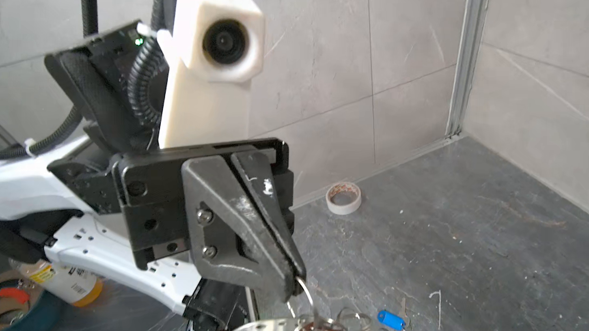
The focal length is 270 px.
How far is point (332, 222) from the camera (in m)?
0.68
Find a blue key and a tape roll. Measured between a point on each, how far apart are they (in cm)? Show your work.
Blue key: pixel (387, 318), depth: about 49.3 cm
Tape roll: pixel (344, 186), depth: about 73.1 cm
Offset in the image plane: about 24.3 cm
Depth offset = 73.1 - 49.3 = 23.8 cm
Total distance = sqrt(offset in the image plane^2 + depth offset^2) = sqrt(24.3^2 + 23.8^2) = 34.0 cm
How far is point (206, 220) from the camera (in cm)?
14.5
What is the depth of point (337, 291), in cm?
54.9
